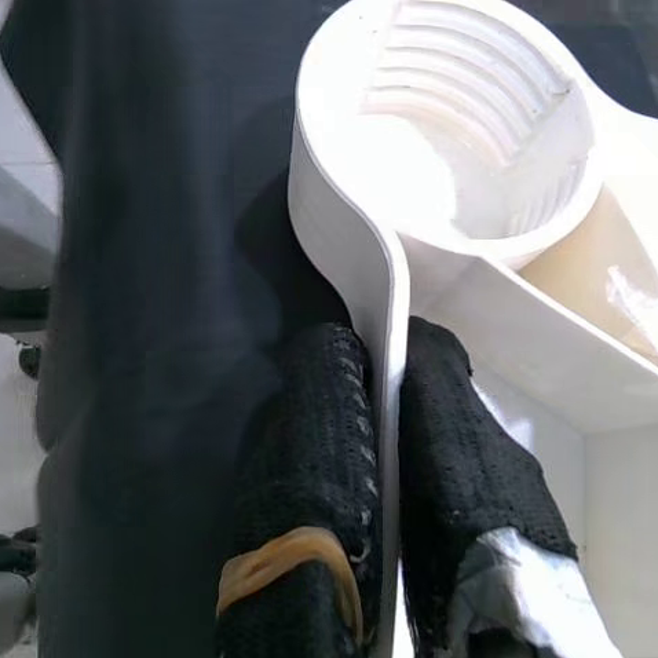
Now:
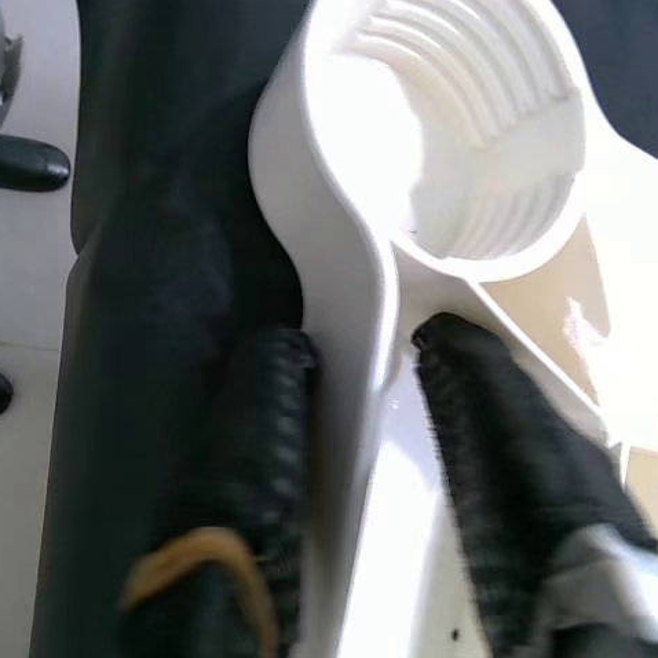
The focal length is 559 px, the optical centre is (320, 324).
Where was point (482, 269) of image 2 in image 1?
moved
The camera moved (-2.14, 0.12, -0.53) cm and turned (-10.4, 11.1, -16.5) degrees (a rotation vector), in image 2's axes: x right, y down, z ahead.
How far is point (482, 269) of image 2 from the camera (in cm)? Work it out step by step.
In image 1: it moved, so can't triangulate
Depth by eye ≈ 9.6 cm
